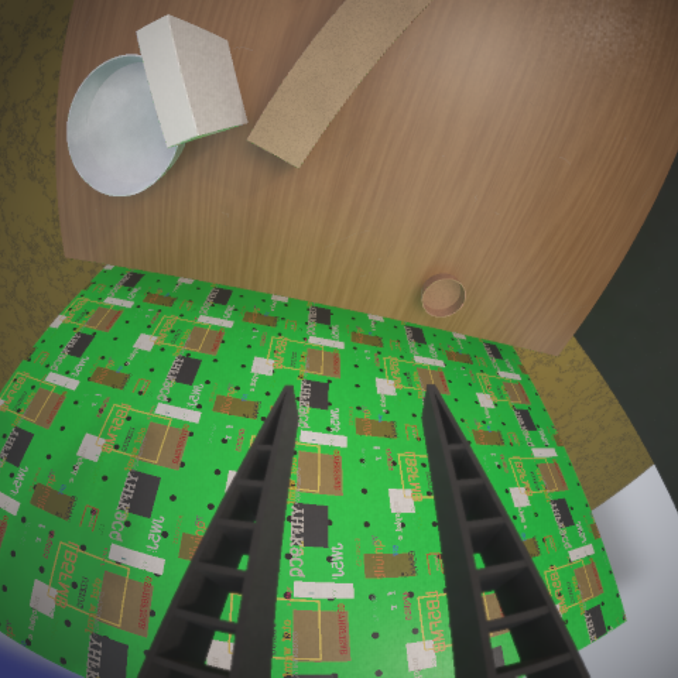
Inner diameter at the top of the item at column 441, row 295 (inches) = 1.9
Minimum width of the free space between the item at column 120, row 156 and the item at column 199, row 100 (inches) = 0.8
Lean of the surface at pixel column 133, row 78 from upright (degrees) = 90
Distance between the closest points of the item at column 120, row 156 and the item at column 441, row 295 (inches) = 11.1
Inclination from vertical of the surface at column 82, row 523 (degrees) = 0
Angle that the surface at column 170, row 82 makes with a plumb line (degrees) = 90
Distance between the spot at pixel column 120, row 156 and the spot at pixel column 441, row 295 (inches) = 15.1
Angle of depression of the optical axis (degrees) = 50
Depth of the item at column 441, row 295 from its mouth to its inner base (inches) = 0.5
